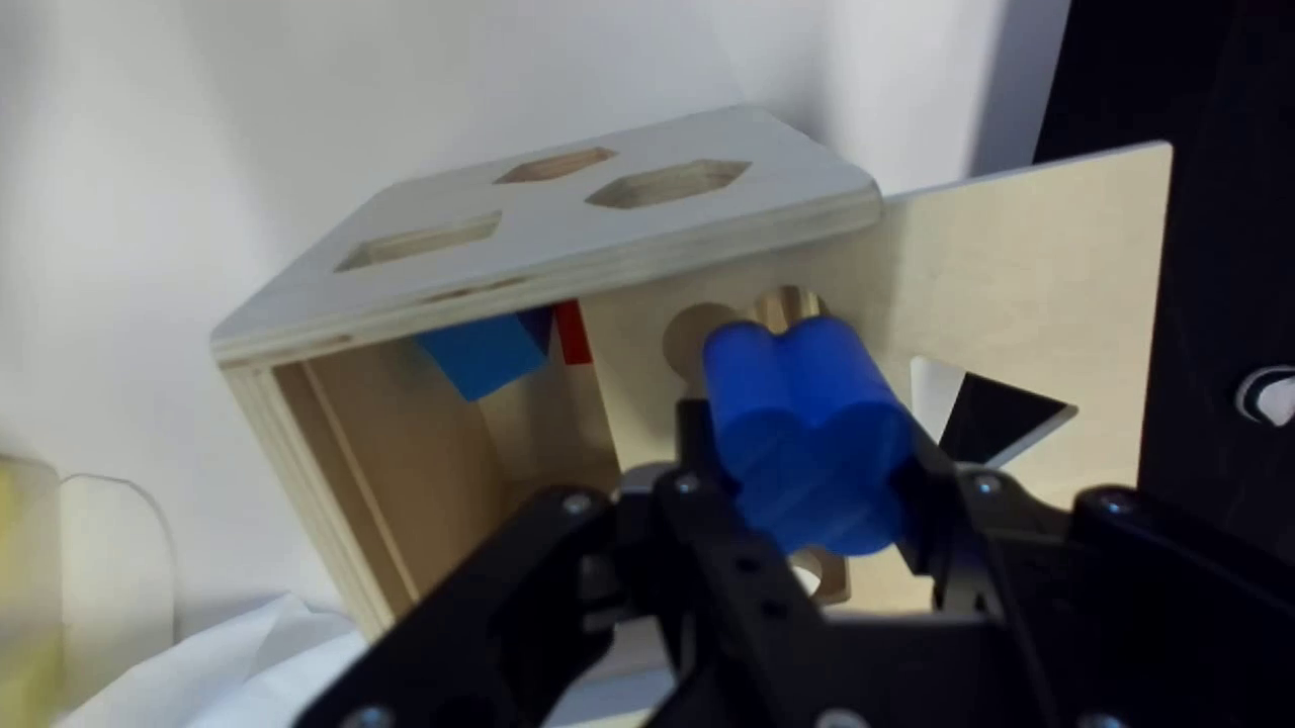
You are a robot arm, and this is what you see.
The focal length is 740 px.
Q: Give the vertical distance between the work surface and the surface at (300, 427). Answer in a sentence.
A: Its height is 5.6 inches.
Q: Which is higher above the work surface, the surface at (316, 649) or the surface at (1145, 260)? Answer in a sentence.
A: The surface at (1145, 260) is higher.
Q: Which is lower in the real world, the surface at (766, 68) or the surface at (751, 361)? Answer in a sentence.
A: It's the surface at (766, 68).
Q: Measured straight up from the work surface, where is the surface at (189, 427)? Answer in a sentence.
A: It's 0.0 inches up.
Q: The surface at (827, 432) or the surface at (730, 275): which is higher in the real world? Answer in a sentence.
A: The surface at (827, 432) is higher.
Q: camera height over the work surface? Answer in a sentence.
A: It's 11.3 inches up.
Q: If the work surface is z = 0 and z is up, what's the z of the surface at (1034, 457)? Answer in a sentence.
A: Its height is 5.2 inches.
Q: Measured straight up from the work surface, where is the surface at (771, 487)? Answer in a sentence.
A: Its height is 6.6 inches.
